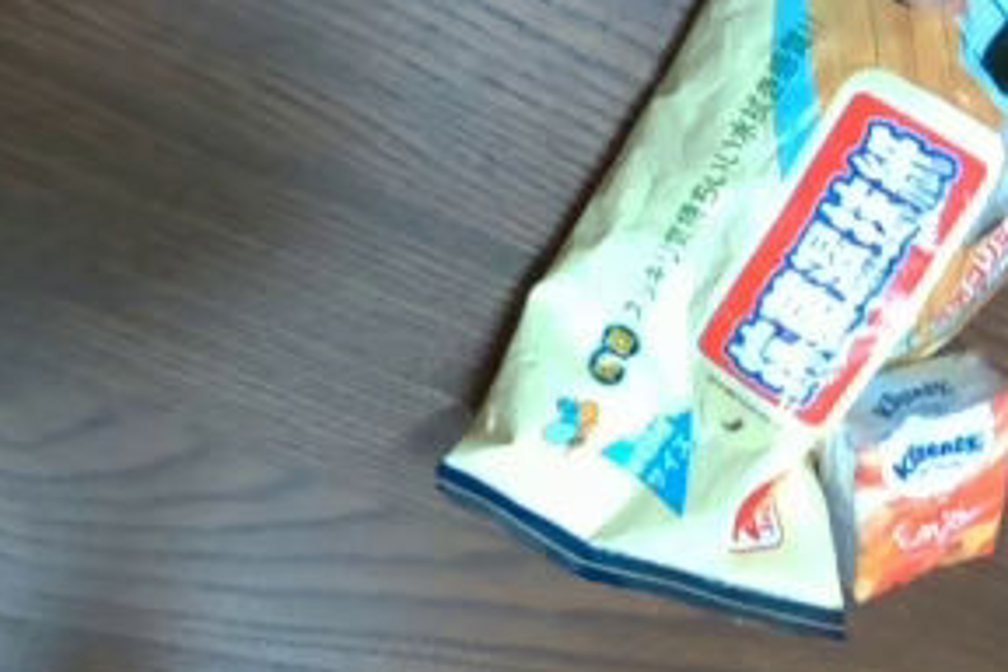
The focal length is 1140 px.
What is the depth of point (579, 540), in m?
0.350
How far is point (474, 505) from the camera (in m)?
0.368
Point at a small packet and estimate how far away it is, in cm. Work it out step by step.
Pixel: (918, 446)
Endpoints: (905, 368), (942, 564)
Apparent span = sqrt((942 - 905)**2 + (564 - 368)**2) = 199 px
Actual span ~ 6.2 cm
Distance = focal length * actual span / apparent span = 1140 * 6.2 / 199 = 35.5 cm
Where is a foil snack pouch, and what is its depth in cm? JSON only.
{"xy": [925, 75], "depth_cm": 32.2}
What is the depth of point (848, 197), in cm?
32.7
